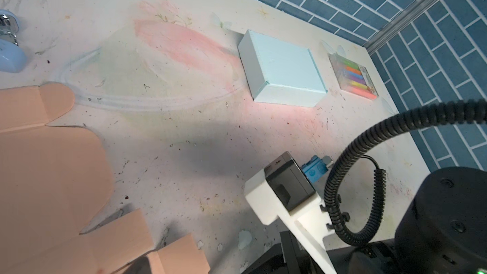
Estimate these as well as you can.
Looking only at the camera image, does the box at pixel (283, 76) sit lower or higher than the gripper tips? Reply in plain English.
In the camera image, the box at pixel (283, 76) appears higher than the gripper tips.
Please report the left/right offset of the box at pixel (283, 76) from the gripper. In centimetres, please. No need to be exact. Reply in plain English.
The side-to-side move that centers the gripper on the box at pixel (283, 76) is 6cm to the right.
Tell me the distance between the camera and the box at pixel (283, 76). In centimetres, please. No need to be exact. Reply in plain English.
As far as I can tell, the box at pixel (283, 76) is 38cm from the camera.
